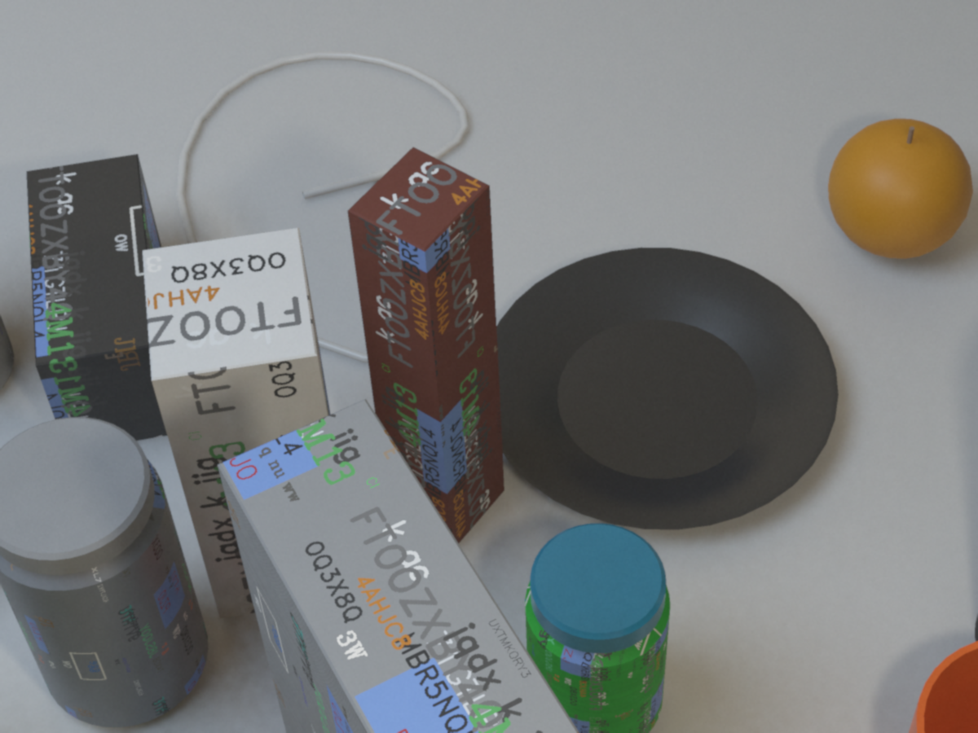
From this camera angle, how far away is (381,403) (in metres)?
0.84

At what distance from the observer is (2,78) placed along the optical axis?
1.12 metres

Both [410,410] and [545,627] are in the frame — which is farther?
[410,410]

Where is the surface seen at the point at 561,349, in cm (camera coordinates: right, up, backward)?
(3.7, 0.9, -97.0)

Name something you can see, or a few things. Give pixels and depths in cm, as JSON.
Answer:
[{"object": "plate", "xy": [663, 388], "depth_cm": 95.5}]

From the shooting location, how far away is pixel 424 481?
2.855 feet

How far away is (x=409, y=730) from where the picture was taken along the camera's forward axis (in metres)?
0.51

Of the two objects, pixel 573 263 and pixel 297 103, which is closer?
pixel 573 263

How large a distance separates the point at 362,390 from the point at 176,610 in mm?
195

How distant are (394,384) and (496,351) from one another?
0.05m

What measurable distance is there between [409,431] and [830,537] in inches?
8.46

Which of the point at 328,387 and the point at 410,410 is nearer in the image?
the point at 410,410

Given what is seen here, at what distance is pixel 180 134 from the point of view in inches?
42.77

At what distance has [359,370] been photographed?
974mm

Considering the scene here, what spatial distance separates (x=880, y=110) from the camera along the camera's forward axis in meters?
1.08

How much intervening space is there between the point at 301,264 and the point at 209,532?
13.6cm

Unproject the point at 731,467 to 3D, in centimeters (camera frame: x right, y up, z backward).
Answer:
(11.9, -4.9, -92.0)

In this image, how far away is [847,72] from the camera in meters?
1.10
